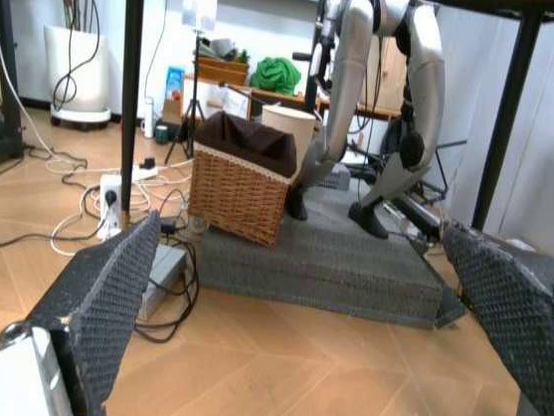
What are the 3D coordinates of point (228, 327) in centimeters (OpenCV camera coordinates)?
(-13.4, 24.9, 88.4)

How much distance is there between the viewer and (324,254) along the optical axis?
1073mm

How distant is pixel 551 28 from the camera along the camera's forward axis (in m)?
1.22

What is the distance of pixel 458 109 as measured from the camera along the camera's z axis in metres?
1.99

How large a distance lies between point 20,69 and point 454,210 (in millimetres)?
3186

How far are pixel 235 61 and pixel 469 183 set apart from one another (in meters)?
1.60

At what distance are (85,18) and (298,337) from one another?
240.0 cm

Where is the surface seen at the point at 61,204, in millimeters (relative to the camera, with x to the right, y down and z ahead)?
(-888, -11, 1289)

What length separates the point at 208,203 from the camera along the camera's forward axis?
1.02 meters

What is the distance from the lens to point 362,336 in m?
0.96

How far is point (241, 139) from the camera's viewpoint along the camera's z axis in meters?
1.34

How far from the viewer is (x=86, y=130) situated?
227.8 centimetres

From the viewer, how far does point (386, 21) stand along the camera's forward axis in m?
1.08

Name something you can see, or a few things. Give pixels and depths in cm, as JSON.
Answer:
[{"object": "wicker basket", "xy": [243, 180], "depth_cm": 98.5}]

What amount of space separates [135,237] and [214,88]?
2300mm

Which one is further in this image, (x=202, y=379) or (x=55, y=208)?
(x=55, y=208)

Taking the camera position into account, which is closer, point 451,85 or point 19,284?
point 19,284

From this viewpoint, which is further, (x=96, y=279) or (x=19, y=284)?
(x=19, y=284)
